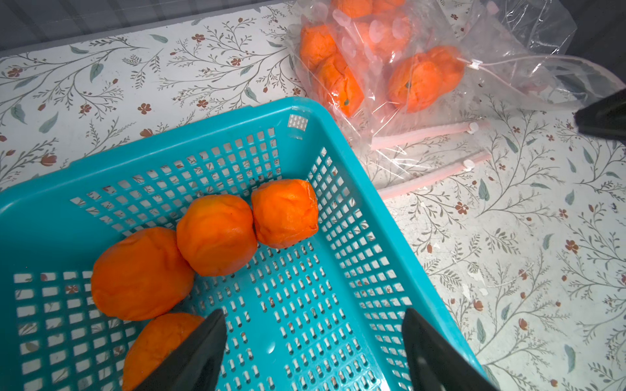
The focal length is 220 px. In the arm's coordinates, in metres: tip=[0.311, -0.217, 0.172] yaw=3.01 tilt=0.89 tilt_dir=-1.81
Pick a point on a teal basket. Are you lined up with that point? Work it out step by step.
Teal basket: pixel (314, 304)
Going straight down, the gripper lands at: (294, 306)
Gap right in the picture ≈ 0.021 m
Gap up in the picture ≈ 0.002 m
Picture right, in the arm's axes = (cos(yaw), sin(yaw)) = (cos(3.01), sin(3.01)) = (-0.991, 0.131)
Picture up, in the arm's axes = (-sin(yaw), cos(yaw)) = (-0.131, -0.991)
Move = gap right × picture right + gap up × picture up = 0.021 × (-0.991, 0.131) + 0.002 × (-0.131, -0.991) = (-0.021, 0.001) m
Target = tip + move = (0.311, -0.217) + (-0.021, 0.001) = (0.290, -0.216) m
Distance to move = √((-0.021)² + 0.001²) = 0.021 m
Lined up (within 0.02 m)? 0.021 ≥ 0.02, so no
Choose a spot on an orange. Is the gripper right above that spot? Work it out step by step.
Orange: pixel (142, 277)
Going straight down, the gripper lands at: (294, 306)
Gap right in the picture ≈ -0.120 m
Gap up in the picture ≈ 0.021 m
Picture right, in the arm's axes = (cos(yaw), sin(yaw)) = (cos(3.01), sin(3.01)) = (-0.991, 0.131)
Picture up, in the arm's axes = (-sin(yaw), cos(yaw)) = (-0.131, -0.991)
Move = gap right × picture right + gap up × picture up = -0.120 × (-0.991, 0.131) + 0.021 × (-0.131, -0.991) = (0.116, -0.037) m
Target = tip + move = (0.311, -0.217) + (0.116, -0.037) = (0.427, -0.254) m
Distance to move = √(0.116² + (-0.037)²) = 0.122 m
Lined up (within 0.02 m)? 0.122 ≥ 0.02, so no
